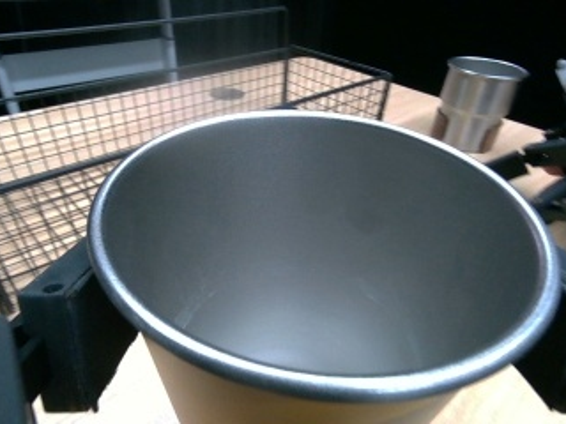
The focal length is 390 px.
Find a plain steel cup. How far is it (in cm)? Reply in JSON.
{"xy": [326, 265], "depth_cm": 12.1}
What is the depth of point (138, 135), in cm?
41.9
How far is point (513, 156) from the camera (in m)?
0.340
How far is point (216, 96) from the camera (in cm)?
52.7
